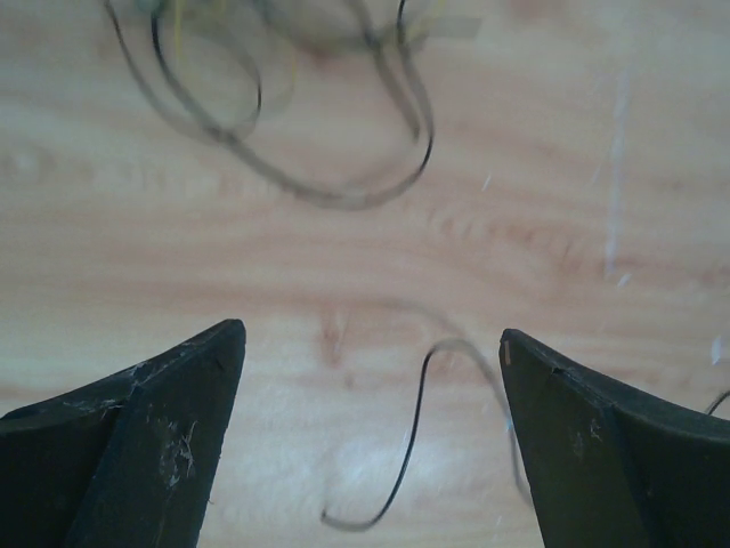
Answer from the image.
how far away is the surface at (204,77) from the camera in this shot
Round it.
I'd say 10 inches.
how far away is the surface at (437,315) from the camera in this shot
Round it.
I'd say 13 inches.
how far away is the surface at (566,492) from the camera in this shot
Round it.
I'd say 4 inches.
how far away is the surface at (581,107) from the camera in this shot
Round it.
I'd say 14 inches.
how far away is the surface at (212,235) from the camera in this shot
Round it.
I'd say 10 inches.
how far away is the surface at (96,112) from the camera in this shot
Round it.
I'd say 9 inches.
